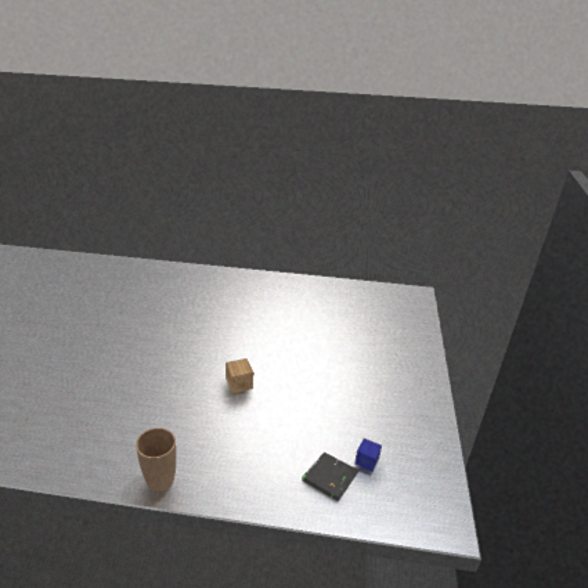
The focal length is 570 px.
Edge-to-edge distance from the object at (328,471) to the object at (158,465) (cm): 16.4
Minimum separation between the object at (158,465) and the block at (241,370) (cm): 16.0
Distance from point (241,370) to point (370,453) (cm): 23.0
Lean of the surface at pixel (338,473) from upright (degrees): 81
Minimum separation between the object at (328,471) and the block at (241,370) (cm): 15.6
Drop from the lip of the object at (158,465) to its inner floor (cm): 7.1
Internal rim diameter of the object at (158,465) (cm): 4.5
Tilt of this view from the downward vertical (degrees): 56
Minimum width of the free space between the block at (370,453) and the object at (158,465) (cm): 23.8
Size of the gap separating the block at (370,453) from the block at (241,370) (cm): 19.2
